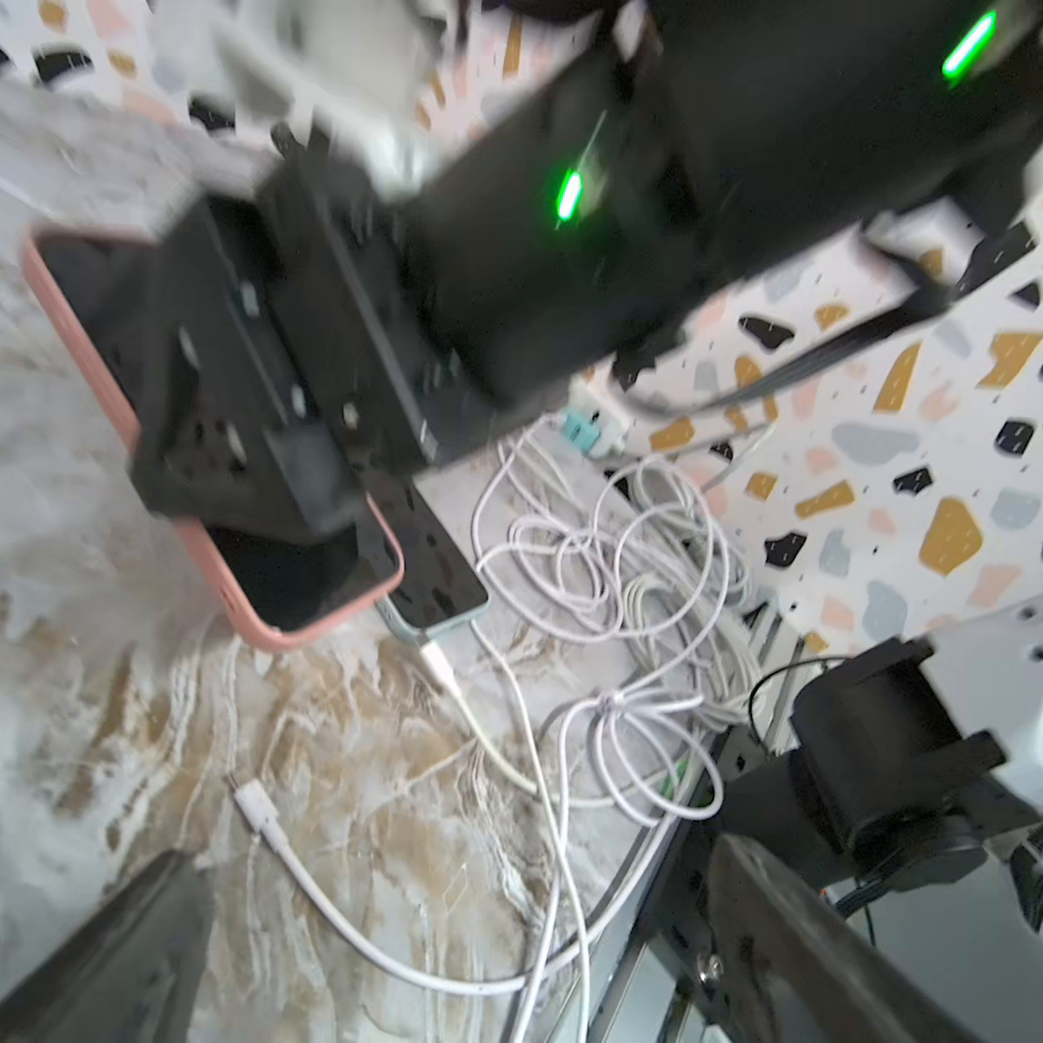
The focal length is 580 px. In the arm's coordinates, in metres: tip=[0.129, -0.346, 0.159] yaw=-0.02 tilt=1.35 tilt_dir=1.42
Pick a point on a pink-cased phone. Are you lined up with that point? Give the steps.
Pink-cased phone: at (303, 587)
Going straight down, the gripper lands: below the image
Error right in the image ≈ -0.025 m
Error up in the image ≈ 0.097 m
Image right, in the arm's axes = (cos(yaw), sin(yaw)) = (cos(-0.02), sin(-0.02)) = (1.000, -0.020)
Image up, in the arm's axes = (-sin(yaw), cos(yaw)) = (0.020, 1.000)
Move = error right · image right + error up · image up = -0.025 · (1.000, -0.020) + 0.097 · (0.020, 1.000) = (-0.023, 0.098) m
New position = tip + move = (0.129, -0.346) + (-0.023, 0.098) = (0.106, -0.248) m
Length of the move = √((-0.023)² + 0.098²) = 0.101 m
Lined up (within 0.02 m)? 0.101 ≥ 0.02, so no
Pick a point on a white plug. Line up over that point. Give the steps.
White plug: at (259, 804)
Going straight down, the gripper lands: below the image
Error right in the image ≈ -0.004 m
Error up in the image ≈ 0.068 m
Image right, in the arm's axes = (cos(yaw), sin(yaw)) = (cos(-0.02), sin(-0.02)) = (1.000, -0.020)
Image up, in the arm's axes = (-sin(yaw), cos(yaw)) = (0.020, 1.000)
Move = error right · image right + error up · image up = -0.004 · (1.000, -0.020) + 0.068 · (0.020, 1.000) = (-0.003, 0.068) m
New position = tip + move = (0.129, -0.346) + (-0.003, 0.068) = (0.126, -0.278) m
Length of the move = √((-0.003)² + 0.068²) = 0.068 m
Lined up before the move (within 0.02 m)? 0.068 ≥ 0.02, so no
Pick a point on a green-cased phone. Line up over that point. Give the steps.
Green-cased phone: at (439, 560)
Going straight down, the gripper lands: below the image
Error right in the image ≈ 0.063 m
Error up in the image ≈ 0.219 m
Image right, in the arm's axes = (cos(yaw), sin(yaw)) = (cos(-0.02), sin(-0.02)) = (1.000, -0.020)
Image up, in the arm's axes = (-sin(yaw), cos(yaw)) = (0.020, 1.000)
Move = error right · image right + error up · image up = 0.063 · (1.000, -0.020) + 0.219 · (0.020, 1.000) = (0.067, 0.218) m
New position = tip + move = (0.129, -0.346) + (0.067, 0.218) = (0.196, -0.128) m
Length of the move = √(0.067² + 0.218²) = 0.228 m
Lined up before the move (within 0.02 m)? 0.228 ≥ 0.02, so no
